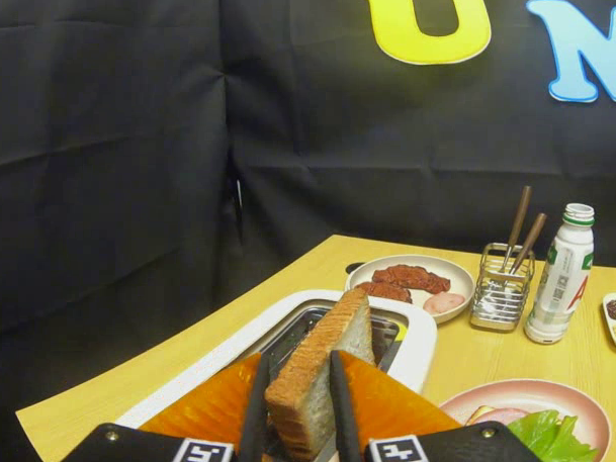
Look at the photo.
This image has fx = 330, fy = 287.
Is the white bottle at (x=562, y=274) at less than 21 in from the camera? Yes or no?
yes
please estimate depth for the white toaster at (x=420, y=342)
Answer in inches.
roughly 6.9 in
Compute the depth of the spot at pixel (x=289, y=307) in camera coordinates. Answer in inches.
roughly 9.0 in
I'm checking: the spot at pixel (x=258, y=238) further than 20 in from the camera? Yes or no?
yes
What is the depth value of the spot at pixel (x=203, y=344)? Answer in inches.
roughly 17.3 in
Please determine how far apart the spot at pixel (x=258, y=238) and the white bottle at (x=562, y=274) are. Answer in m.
roughly 0.883 m
